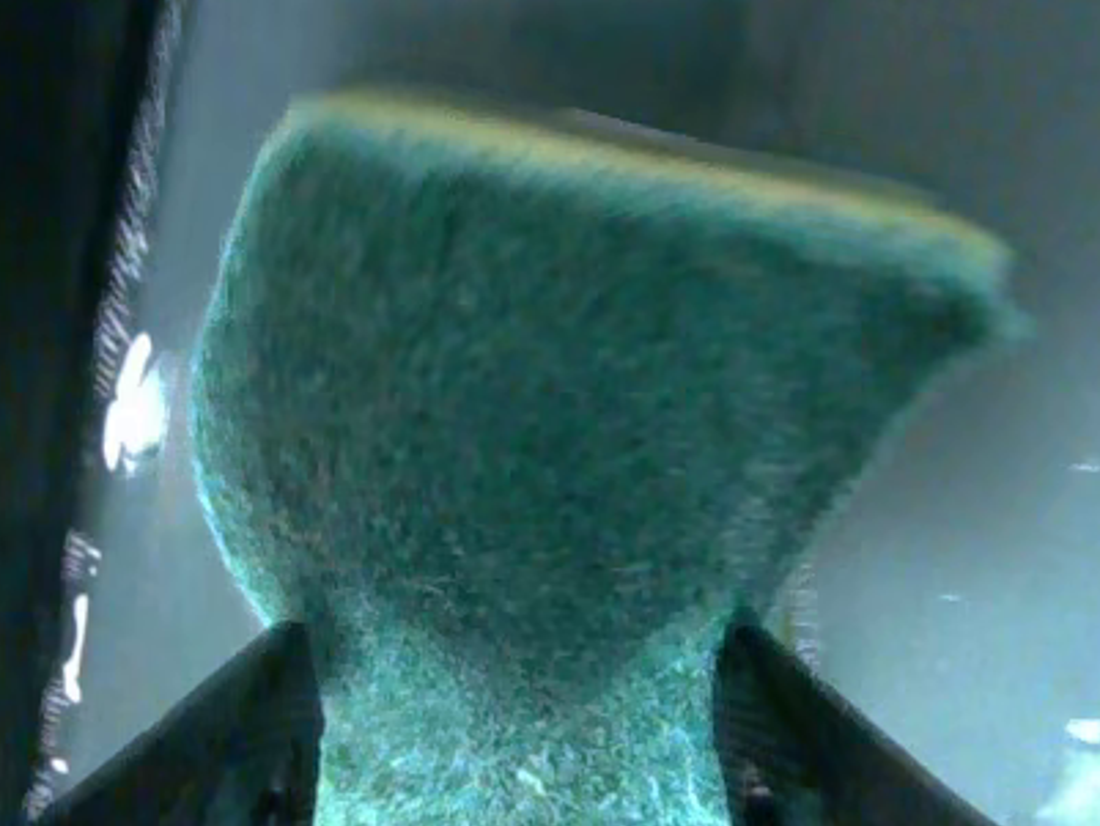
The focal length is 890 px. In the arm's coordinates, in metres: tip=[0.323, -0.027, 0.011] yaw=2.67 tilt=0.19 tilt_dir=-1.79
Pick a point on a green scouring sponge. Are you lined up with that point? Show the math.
Green scouring sponge: pixel (566, 388)
Where the gripper would land: (508, 675)
Gap right in the picture ≈ 0.006 m
Gap up in the picture ≈ 0.033 m
Picture right, in the arm's axes = (cos(yaw), sin(yaw)) = (cos(2.67), sin(2.67)) = (-0.891, 0.454)
Picture up, in the arm's axes = (-sin(yaw), cos(yaw)) = (-0.454, -0.891)
Move = gap right × picture right + gap up × picture up = 0.006 × (-0.891, 0.454) + 0.033 × (-0.454, -0.891) = (-0.020, -0.027) m
Goal = tip + move = (0.323, -0.027) + (-0.020, -0.027) = (0.303, -0.054) m
Length of the move = √((-0.020)² + (-0.027)²) = 0.034 m
Lined up (within 0.02 m)? 0.034 ≥ 0.02, so no
